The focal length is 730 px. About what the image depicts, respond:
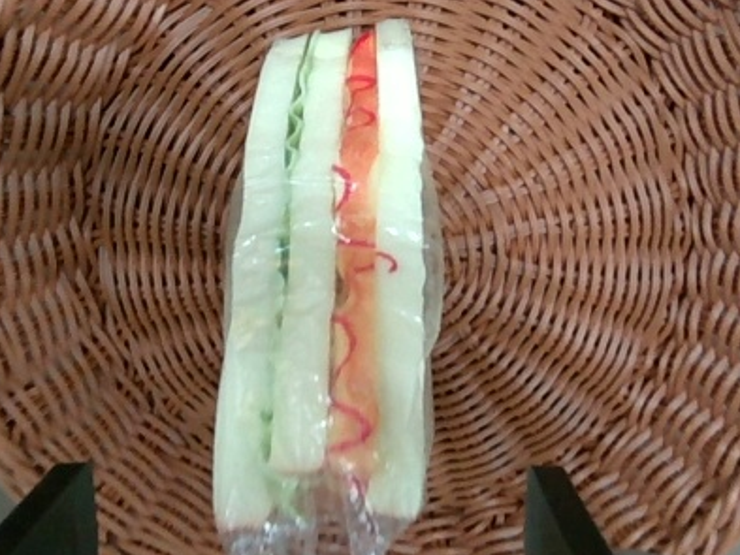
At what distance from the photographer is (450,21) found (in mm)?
245

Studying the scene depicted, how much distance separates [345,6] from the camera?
0.243 metres

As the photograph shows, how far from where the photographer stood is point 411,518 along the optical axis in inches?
6.57

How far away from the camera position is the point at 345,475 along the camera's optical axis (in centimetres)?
16.4

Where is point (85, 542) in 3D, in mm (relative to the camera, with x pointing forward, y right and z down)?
(147, -56, 53)

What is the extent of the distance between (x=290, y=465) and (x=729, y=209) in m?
0.174

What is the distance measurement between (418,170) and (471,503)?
0.491 ft

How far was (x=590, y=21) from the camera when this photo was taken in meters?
0.245

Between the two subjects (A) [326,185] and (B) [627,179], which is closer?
(A) [326,185]

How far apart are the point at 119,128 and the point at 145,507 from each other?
0.137m

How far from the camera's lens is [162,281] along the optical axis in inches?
10.66

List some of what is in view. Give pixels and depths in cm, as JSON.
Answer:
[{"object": "basket", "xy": [648, 157], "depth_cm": 25.5}, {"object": "sandwich", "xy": [328, 290], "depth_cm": 18.1}]

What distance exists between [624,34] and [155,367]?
0.681ft

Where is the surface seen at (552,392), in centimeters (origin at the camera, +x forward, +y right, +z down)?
(28.1, 7.0, 4.4)

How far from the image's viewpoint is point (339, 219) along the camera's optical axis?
190 millimetres

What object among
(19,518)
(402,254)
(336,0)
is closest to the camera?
(19,518)

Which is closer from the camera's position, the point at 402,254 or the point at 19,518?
the point at 19,518

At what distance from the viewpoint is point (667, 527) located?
0.250 meters
